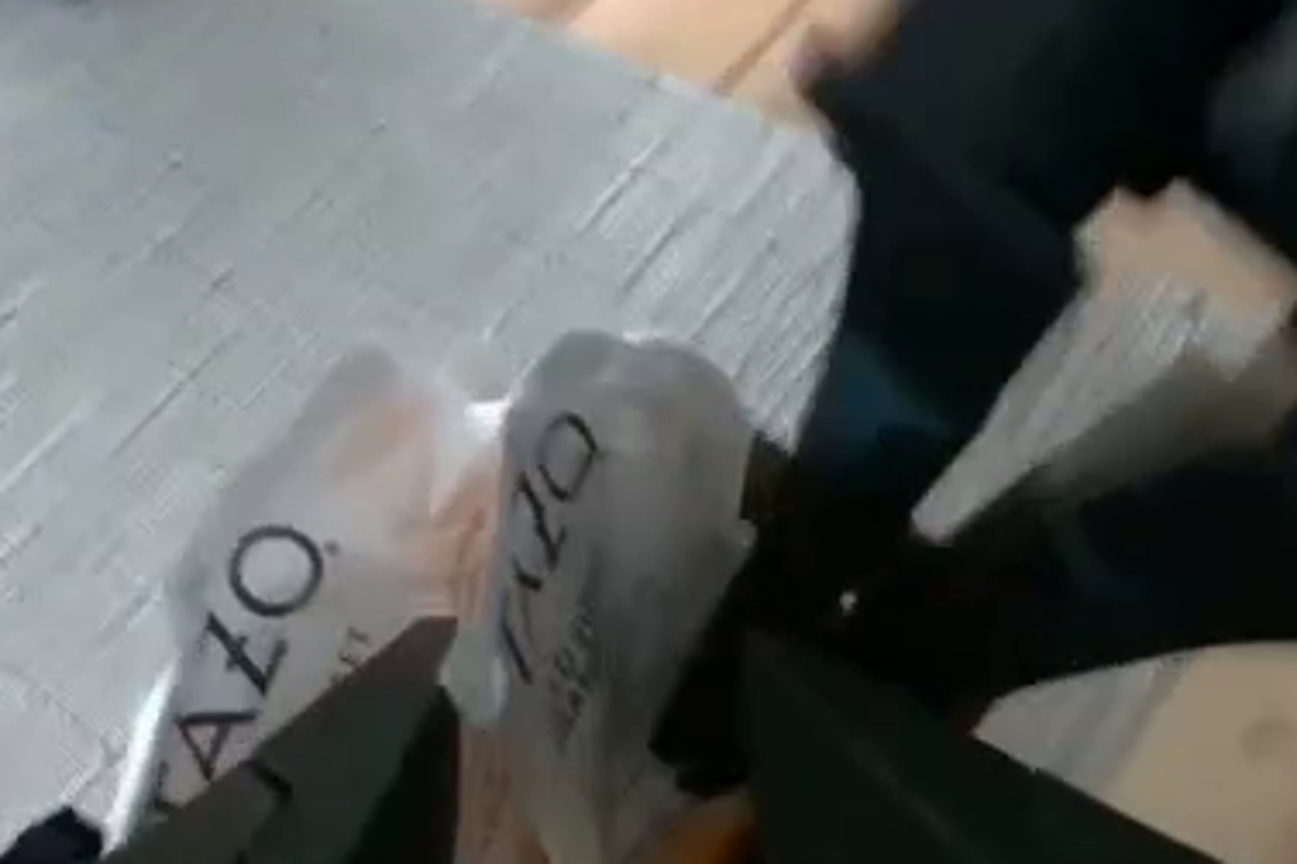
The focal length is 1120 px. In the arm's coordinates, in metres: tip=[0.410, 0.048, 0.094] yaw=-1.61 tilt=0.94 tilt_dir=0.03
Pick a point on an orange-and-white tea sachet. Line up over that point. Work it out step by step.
Orange-and-white tea sachet: pixel (596, 566)
Spot straight below the gripper: (628, 797)
Offset right in the image ~ -0.002 m
Offset up in the image ~ 0.022 m
Image right, in the arm's axes = (cos(yaw), sin(yaw)) = (cos(-1.61), sin(-1.61)) = (-0.039, -0.999)
Image up, in the arm's axes = (-sin(yaw), cos(yaw)) = (0.999, -0.039)
Move = offset right * image right + offset up * image up = -0.002 * (-0.039, -0.999) + 0.022 * (0.999, -0.039) = (0.022, 0.001) m
Target = tip + move = (0.410, 0.048) + (0.022, 0.001) = (0.432, 0.049) m
Length of the move = sqrt(0.022**2 + 0.001**2) = 0.022 m
Lined up already (within 0.02 m)? 0.022 >= 0.02, so no
